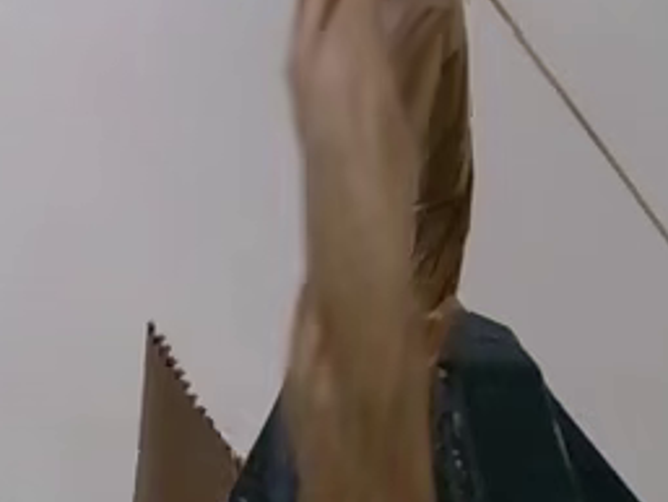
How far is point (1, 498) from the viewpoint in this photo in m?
0.294

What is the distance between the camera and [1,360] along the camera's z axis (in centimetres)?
34.2

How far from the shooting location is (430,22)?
0.251 ft

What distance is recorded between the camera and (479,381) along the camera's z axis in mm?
76

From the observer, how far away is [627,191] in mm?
384

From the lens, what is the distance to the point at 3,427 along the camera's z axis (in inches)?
12.48

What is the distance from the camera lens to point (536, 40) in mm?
478

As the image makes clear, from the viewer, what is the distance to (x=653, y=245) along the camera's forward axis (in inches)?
14.14

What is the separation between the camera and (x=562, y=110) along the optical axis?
432 millimetres
